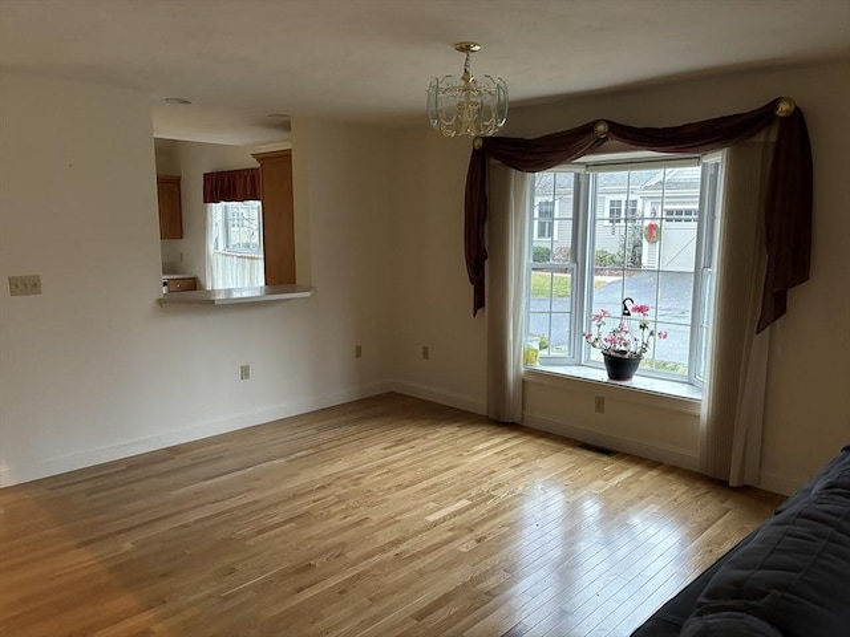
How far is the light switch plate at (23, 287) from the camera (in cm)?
355.3
